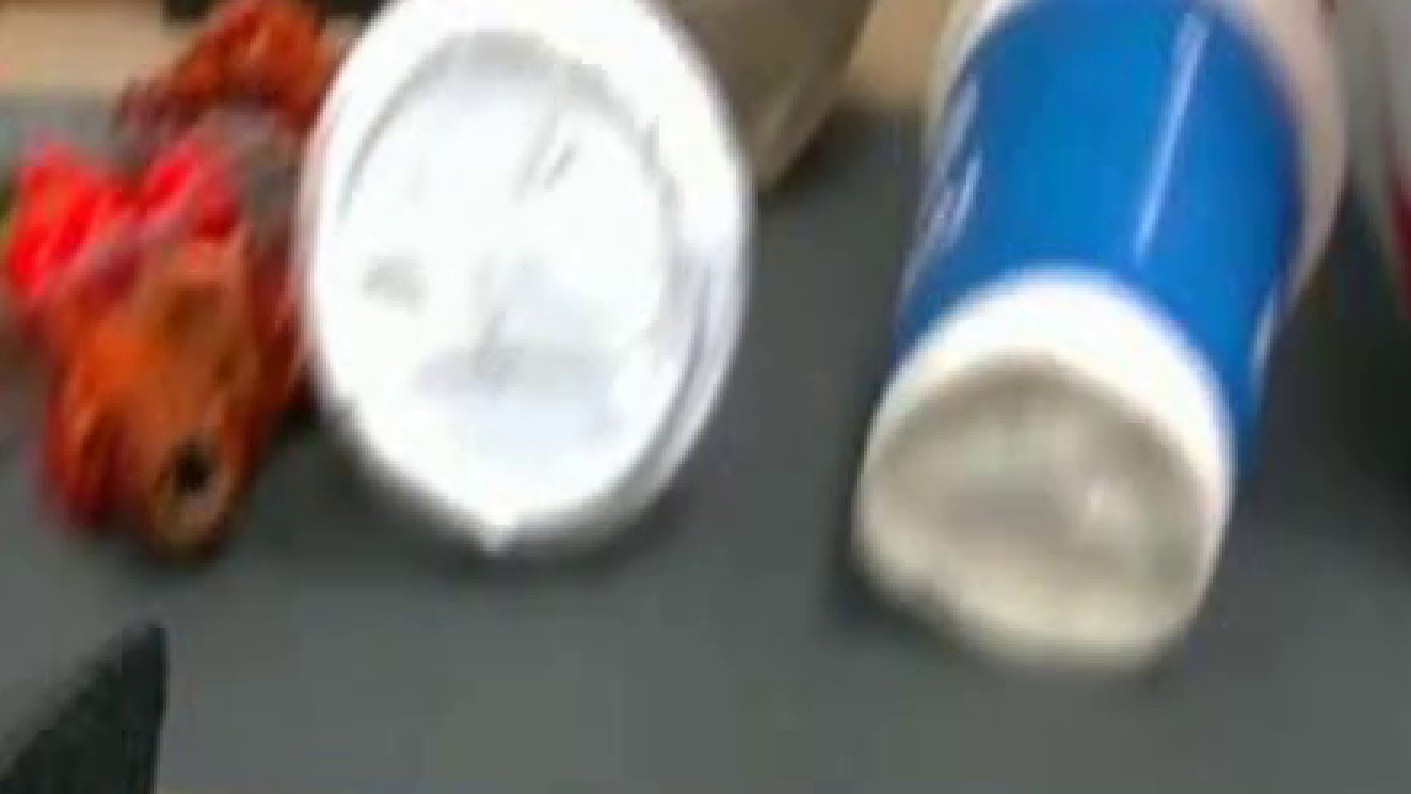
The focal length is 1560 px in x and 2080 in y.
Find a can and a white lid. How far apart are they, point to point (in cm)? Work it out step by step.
Can: at (1134, 100), depth ≈ 28.9 cm
White lid: at (526, 206), depth ≈ 29.7 cm
Gap across the image ≈ 11.5 cm
Depth gap = 29.7 - 28.9 = 0.8 cm
Distance = sqrt(gap across the image^2 + depth gap^2) = sqrt(11.5^2 + 0.8^2) = 11.5 cm
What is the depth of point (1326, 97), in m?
0.319
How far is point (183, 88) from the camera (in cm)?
56.9
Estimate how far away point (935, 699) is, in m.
0.271
